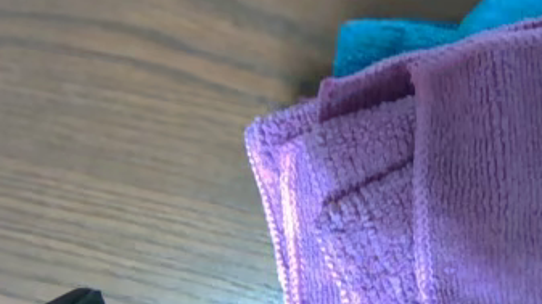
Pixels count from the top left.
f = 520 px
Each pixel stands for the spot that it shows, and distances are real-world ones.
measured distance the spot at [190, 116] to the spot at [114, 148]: 0.040 m.
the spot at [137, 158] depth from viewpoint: 0.259 m.
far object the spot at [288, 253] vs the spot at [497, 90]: The spot at [288, 253].
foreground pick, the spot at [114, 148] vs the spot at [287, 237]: The spot at [287, 237].
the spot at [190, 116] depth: 0.254 m.
